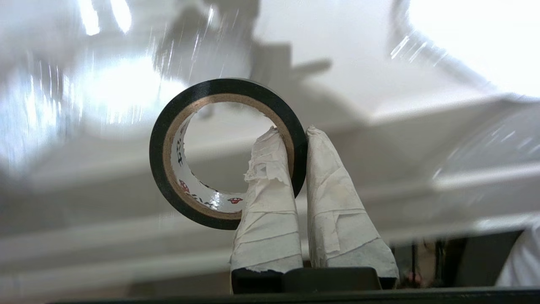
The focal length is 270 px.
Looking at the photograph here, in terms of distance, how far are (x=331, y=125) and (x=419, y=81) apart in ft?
0.443

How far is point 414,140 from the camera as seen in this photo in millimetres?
410

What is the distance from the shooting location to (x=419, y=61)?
359 mm

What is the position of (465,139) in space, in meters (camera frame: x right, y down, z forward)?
(0.286, -0.021, 0.395)

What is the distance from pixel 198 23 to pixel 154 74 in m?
0.088

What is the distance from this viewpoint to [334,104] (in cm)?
40.4

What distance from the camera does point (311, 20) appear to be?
336 mm

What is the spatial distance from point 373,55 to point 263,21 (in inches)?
5.92

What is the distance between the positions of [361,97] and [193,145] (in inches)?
10.40

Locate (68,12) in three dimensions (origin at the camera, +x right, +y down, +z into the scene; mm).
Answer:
(-255, -177, 340)

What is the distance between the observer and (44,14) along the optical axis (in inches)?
13.54

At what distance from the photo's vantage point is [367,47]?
0.354 meters

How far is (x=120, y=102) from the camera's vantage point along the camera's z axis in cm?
37.8

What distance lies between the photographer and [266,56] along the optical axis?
36.2cm

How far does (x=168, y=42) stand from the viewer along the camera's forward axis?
0.351 metres

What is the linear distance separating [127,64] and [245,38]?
0.162 m

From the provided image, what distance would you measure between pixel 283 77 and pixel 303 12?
3.36 inches

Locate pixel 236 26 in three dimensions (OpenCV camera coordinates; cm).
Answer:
(-4.4, -15.9, 34.1)
